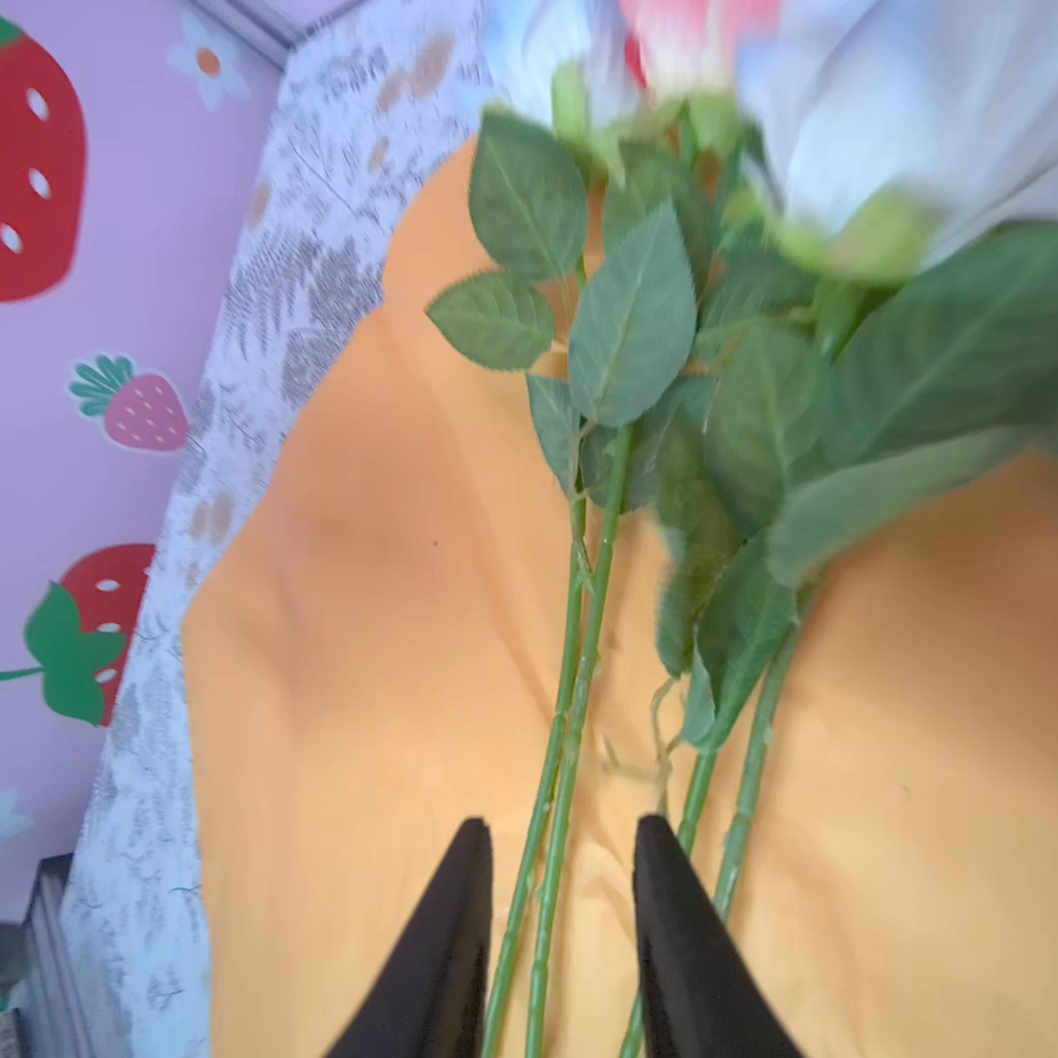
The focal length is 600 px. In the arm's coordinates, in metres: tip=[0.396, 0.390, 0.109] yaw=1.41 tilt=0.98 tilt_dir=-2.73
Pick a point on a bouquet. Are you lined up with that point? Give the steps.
Bouquet: pixel (632, 319)
Where the gripper would land if lowered vertically: (759, 796)
Error right in the image ≈ -0.014 m
Error up in the image ≈ 0.128 m
Image right, in the arm's axes = (cos(yaw), sin(yaw)) = (cos(1.41), sin(1.41)) = (0.160, 0.987)
Image up, in the arm's axes = (-sin(yaw), cos(yaw)) = (-0.987, 0.160)
Move = error right × image right + error up × image up = -0.014 × (0.160, 0.987) + 0.128 × (-0.987, 0.160) = (-0.129, 0.007) m
New position = tip + move = (0.396, 0.390) + (-0.129, 0.007) = (0.267, 0.397) m
Length of the move = √((-0.129)² + 0.007²) = 0.129 m
Lined up (within 0.02 m)? 0.129 ≥ 0.02, so no
